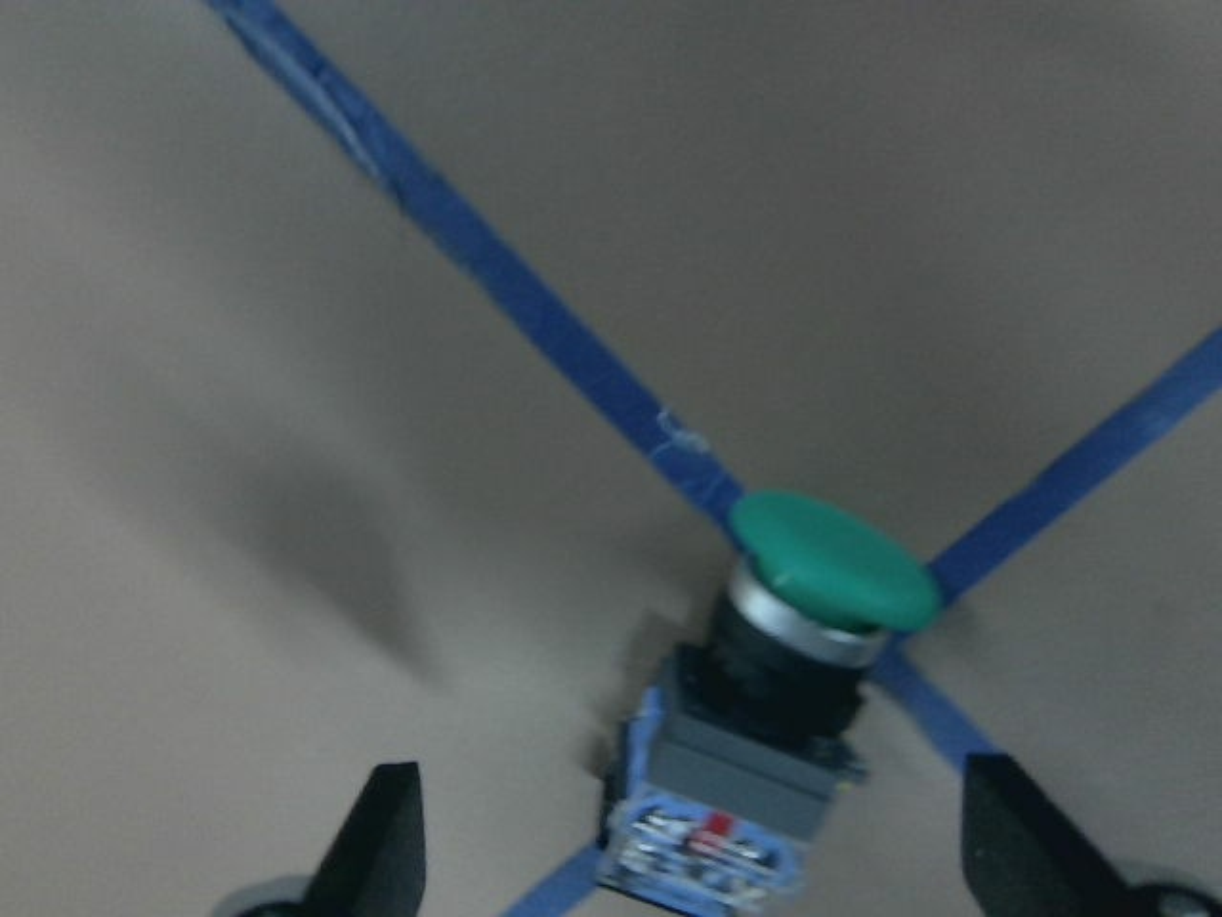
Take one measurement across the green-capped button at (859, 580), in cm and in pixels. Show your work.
True size ≈ 3.7 cm
Edges: (732, 517), (932, 617)
Size in pixels = √((932 − 732)² + (617 − 517)²) = 224 px
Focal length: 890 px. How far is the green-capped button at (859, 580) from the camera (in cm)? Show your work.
Depth = focal length × true size / size in pixels = 890 × 3.7 / 224 = 14.7 cm
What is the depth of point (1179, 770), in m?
0.188
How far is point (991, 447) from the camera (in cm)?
17.3
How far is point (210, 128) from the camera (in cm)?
16.3
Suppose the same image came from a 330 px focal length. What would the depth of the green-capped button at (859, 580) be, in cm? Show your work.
Depth = focal length × true size / size in pixels = 330 × 3.7 / 224 = 5.5 cm
